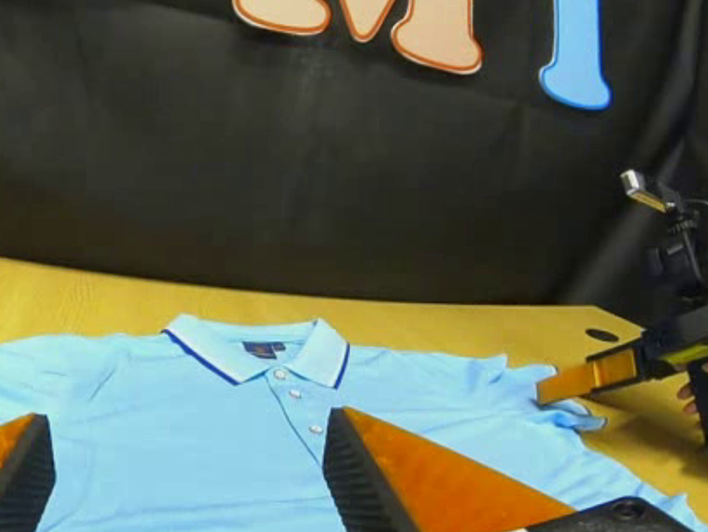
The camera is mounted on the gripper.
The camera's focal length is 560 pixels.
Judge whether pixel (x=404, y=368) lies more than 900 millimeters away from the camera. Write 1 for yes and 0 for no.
0

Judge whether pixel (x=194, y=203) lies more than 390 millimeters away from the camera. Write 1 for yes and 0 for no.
1

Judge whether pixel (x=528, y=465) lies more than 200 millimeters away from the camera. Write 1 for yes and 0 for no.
1

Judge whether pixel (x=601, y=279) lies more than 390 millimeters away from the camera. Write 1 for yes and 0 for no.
1

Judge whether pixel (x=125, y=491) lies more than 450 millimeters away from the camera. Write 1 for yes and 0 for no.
0

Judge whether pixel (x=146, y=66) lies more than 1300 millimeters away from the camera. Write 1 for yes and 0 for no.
0

